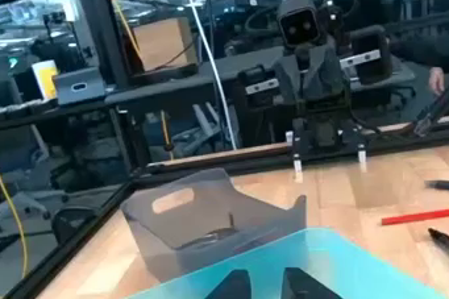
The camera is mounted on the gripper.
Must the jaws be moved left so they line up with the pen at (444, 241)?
no
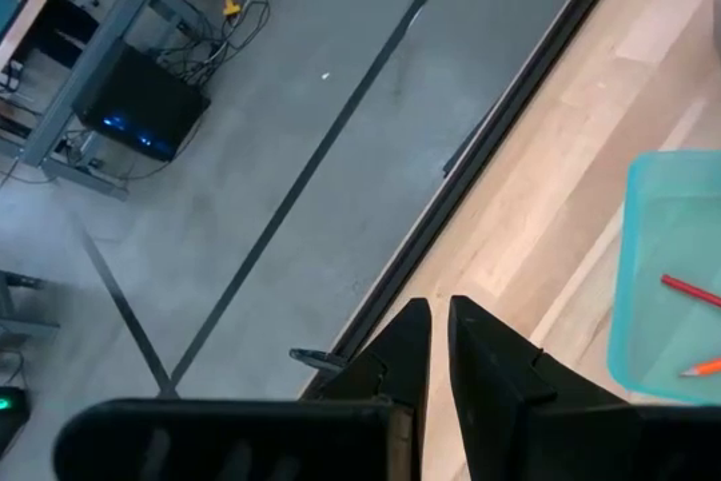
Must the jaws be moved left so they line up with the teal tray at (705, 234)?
no
